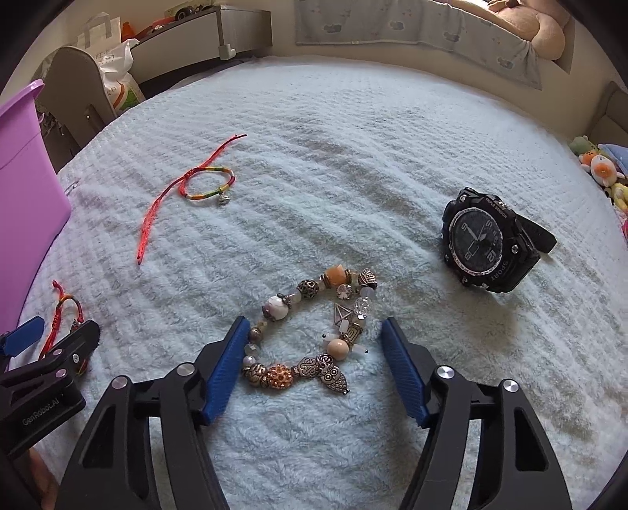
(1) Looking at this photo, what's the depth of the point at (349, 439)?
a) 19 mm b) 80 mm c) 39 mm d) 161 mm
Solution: b
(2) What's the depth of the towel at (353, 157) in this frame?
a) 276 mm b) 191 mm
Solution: b
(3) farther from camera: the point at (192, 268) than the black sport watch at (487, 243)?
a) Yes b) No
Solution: a
